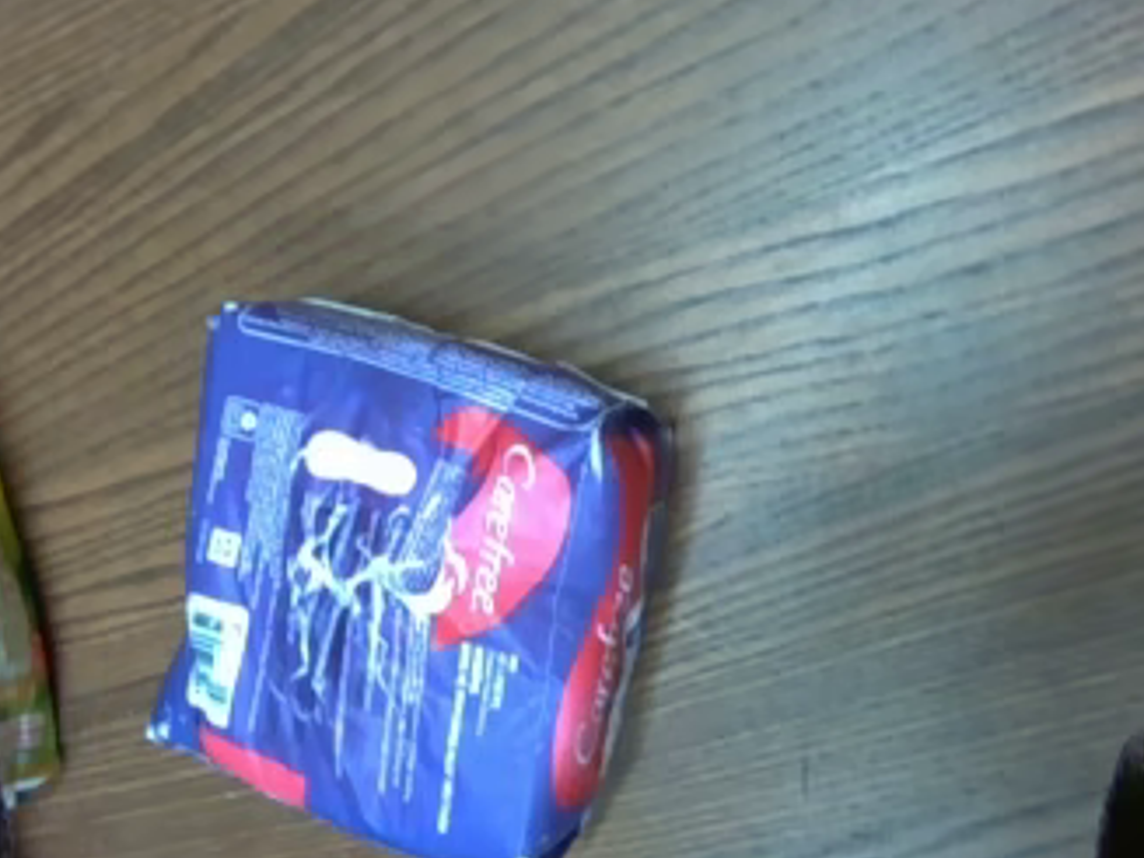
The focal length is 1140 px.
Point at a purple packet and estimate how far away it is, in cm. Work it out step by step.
Pixel: (428, 488)
Endpoints: (337, 825), (462, 341)
Span in the image = √((462 − 337)² + (825 − 341)²) = 500 px
True span ≈ 12.7 cm
Depth = focal length × true span ÷ span in the image = 1140 × 12.7 ÷ 500 = 29.0 cm
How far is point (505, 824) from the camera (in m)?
0.27
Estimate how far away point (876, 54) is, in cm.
29.6
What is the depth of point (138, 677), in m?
0.38
